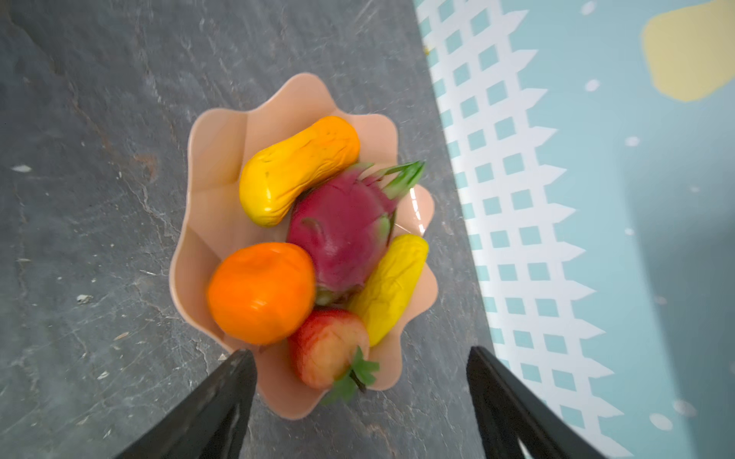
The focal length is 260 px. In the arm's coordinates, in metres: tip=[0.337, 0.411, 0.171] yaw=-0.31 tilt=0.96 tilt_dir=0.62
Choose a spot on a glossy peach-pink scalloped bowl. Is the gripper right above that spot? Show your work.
Glossy peach-pink scalloped bowl: pixel (231, 134)
Where the gripper would land: (276, 339)
Offset right in the image ~ -0.029 m
Offset up in the image ~ 0.127 m
Image right, in the arm's axes = (cos(yaw), sin(yaw)) = (cos(-0.31), sin(-0.31)) = (0.952, -0.305)
Image up, in the arm's axes = (-sin(yaw), cos(yaw)) = (0.305, 0.952)
Move = offset right * image right + offset up * image up = -0.029 * (0.952, -0.305) + 0.127 * (0.305, 0.952) = (0.011, 0.130) m
Goal = tip + move = (0.337, 0.411) + (0.011, 0.130) = (0.348, 0.541) m
Length of the move = sqrt(0.011**2 + 0.130**2) = 0.130 m
Lined up (within 0.02 m)? 0.130 >= 0.02, so no
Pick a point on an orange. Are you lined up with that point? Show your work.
Orange: pixel (261, 290)
Where the gripper would land: (276, 339)
Offset right in the image ~ -0.013 m
Offset up in the image ~ 0.025 m
Image right, in the arm's axes = (cos(yaw), sin(yaw)) = (cos(-0.31), sin(-0.31)) = (0.952, -0.305)
Image up, in the arm's axes = (-sin(yaw), cos(yaw)) = (0.305, 0.952)
Move = offset right * image right + offset up * image up = -0.013 * (0.952, -0.305) + 0.025 * (0.305, 0.952) = (-0.005, 0.028) m
Goal = tip + move = (0.337, 0.411) + (-0.005, 0.028) = (0.332, 0.439) m
Length of the move = sqrt((-0.005)**2 + 0.028**2) = 0.028 m
Lined up (within 0.02 m)? 0.028 >= 0.02, so no
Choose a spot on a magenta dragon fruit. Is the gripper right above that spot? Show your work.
Magenta dragon fruit: pixel (343, 215)
Where the gripper would land: (276, 339)
Offset right in the image ~ 0.049 m
Offset up in the image ~ 0.078 m
Image right, in the arm's axes = (cos(yaw), sin(yaw)) = (cos(-0.31), sin(-0.31)) = (0.952, -0.305)
Image up, in the arm's axes = (-sin(yaw), cos(yaw)) = (0.305, 0.952)
Move = offset right * image right + offset up * image up = 0.049 * (0.952, -0.305) + 0.078 * (0.305, 0.952) = (0.070, 0.059) m
Goal = tip + move = (0.337, 0.411) + (0.070, 0.059) = (0.407, 0.470) m
Length of the move = sqrt(0.070**2 + 0.059**2) = 0.092 m
Lined up (within 0.02 m)? 0.092 >= 0.02, so no
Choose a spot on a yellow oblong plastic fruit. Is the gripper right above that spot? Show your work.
Yellow oblong plastic fruit: pixel (297, 163)
Where the gripper would land: (276, 339)
Offset right in the image ~ 0.016 m
Offset up in the image ~ 0.114 m
Image right, in the arm's axes = (cos(yaw), sin(yaw)) = (cos(-0.31), sin(-0.31)) = (0.952, -0.305)
Image up, in the arm's axes = (-sin(yaw), cos(yaw)) = (0.305, 0.952)
Move = offset right * image right + offset up * image up = 0.016 * (0.952, -0.305) + 0.114 * (0.305, 0.952) = (0.050, 0.104) m
Goal = tip + move = (0.337, 0.411) + (0.050, 0.104) = (0.387, 0.515) m
Length of the move = sqrt(0.050**2 + 0.104**2) = 0.115 m
Lined up (within 0.02 m)? 0.115 >= 0.02, so no
